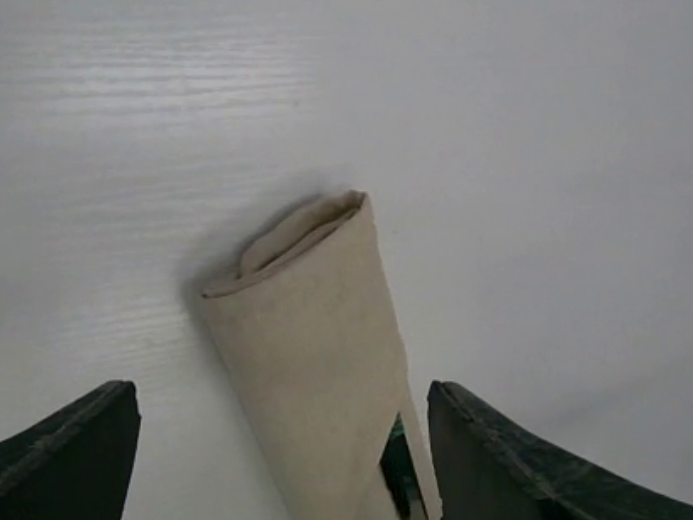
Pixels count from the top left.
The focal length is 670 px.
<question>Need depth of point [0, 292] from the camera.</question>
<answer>23.7 cm.</answer>
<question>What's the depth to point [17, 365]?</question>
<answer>24.5 cm.</answer>
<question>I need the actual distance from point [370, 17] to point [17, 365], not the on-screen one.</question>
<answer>21.2 cm.</answer>
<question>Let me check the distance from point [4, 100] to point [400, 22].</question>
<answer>18.0 cm.</answer>
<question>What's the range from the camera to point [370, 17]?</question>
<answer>31.0 cm.</answer>
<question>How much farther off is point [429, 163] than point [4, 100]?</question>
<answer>12.5 cm.</answer>
